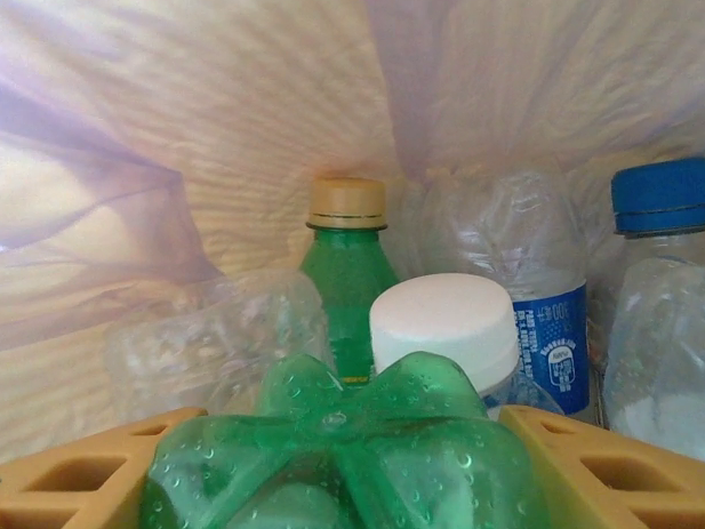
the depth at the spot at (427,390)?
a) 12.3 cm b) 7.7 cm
b)
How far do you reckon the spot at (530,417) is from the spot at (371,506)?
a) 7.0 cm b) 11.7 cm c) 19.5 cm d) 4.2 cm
d)
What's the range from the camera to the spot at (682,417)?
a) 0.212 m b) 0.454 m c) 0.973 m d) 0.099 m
d)
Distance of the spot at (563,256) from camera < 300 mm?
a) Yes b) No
a)
